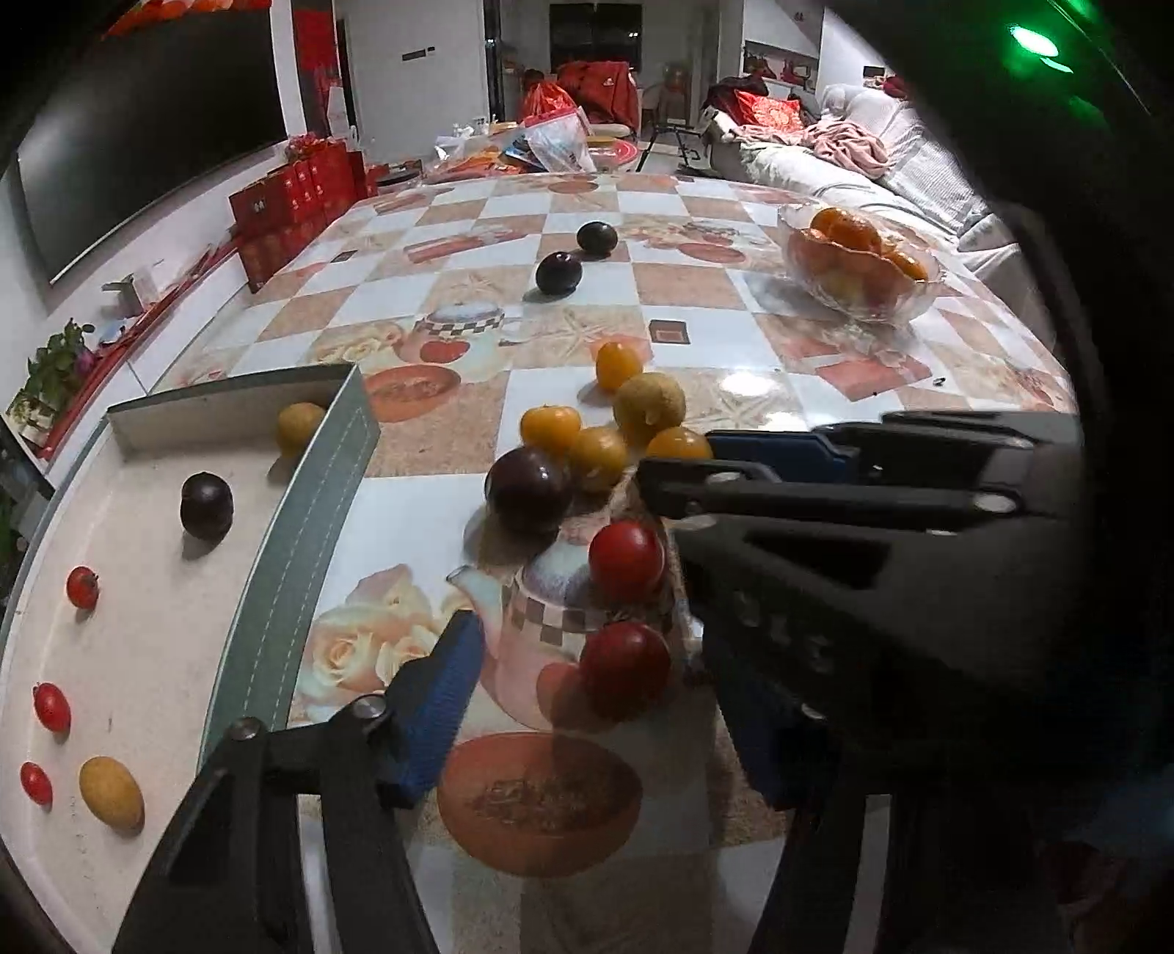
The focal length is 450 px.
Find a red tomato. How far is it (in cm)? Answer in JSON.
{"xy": [625, 555], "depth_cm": 12.4}
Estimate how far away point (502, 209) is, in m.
0.36
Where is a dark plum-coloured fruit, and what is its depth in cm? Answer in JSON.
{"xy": [205, 498], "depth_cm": 12.5}
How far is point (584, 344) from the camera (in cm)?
21.4
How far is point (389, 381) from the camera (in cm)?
19.8
